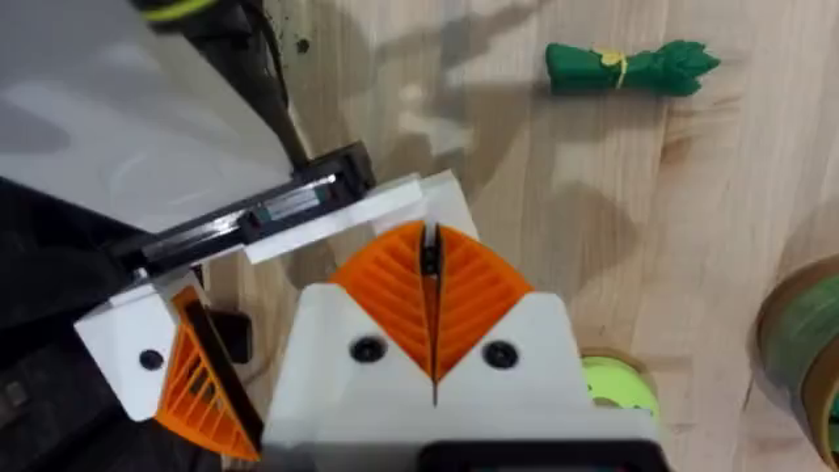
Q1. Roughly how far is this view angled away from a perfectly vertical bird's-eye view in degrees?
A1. 18

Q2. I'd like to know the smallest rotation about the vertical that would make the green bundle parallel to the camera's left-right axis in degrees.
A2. 0

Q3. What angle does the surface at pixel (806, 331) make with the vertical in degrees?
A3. 6

